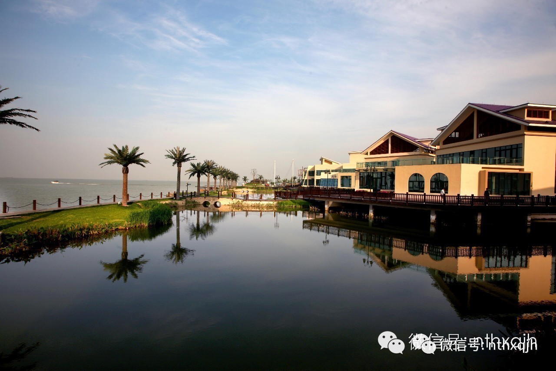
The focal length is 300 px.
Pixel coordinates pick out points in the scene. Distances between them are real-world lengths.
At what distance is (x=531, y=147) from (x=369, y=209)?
1537cm

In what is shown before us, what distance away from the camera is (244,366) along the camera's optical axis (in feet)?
22.5

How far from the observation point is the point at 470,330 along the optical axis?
8.64 metres

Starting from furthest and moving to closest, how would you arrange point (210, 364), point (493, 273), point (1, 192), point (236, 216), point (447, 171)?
point (1, 192)
point (236, 216)
point (447, 171)
point (493, 273)
point (210, 364)

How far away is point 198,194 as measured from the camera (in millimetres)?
51281

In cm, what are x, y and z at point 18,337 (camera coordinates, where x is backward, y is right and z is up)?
(-790, -680, -398)

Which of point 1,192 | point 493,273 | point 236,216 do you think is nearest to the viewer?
point 493,273

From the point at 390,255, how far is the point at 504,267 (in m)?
5.46

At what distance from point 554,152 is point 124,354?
36.0 meters

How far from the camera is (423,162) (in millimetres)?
31703

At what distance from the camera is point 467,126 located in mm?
34469

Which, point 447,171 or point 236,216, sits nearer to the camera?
point 447,171

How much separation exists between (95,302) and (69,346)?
295cm

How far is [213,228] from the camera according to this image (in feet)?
88.5

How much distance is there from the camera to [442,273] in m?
14.2

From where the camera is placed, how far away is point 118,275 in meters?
13.4

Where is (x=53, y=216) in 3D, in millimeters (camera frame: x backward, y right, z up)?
(-22172, -16532, -2273)

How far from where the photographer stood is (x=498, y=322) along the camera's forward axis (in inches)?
358

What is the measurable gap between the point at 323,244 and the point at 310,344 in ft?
42.9

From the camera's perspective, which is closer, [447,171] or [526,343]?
[526,343]

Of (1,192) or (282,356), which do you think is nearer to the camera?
(282,356)

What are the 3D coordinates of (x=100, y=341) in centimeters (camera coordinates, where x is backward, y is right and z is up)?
(-777, -458, -403)

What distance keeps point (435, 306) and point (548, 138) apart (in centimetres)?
2698
